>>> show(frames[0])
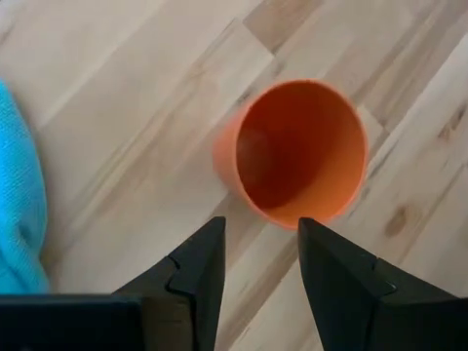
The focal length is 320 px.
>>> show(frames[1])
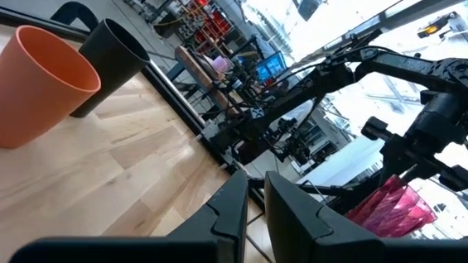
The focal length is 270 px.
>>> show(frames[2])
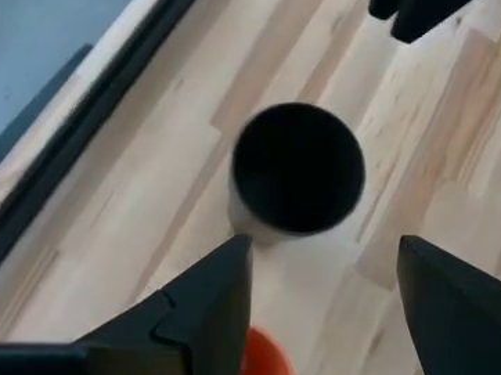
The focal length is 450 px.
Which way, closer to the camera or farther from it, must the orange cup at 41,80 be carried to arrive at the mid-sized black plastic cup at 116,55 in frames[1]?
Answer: farther
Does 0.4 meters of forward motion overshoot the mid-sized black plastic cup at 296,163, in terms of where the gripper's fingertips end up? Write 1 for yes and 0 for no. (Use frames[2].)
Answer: 1
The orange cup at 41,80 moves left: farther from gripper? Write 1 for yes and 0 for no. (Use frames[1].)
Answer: 1
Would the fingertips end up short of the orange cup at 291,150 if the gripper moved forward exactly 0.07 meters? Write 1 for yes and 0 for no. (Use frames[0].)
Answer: 1
